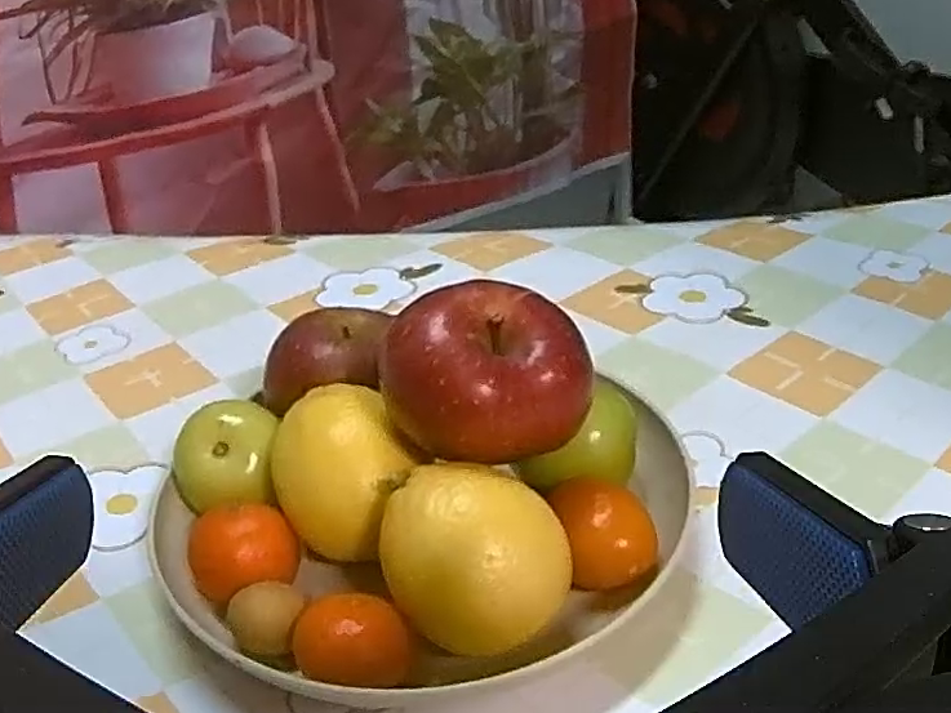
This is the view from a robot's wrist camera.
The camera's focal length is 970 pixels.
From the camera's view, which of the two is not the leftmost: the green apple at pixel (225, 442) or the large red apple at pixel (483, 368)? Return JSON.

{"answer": "the large red apple"}

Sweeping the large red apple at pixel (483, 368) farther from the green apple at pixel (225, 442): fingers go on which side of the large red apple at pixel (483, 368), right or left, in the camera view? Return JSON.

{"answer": "left"}

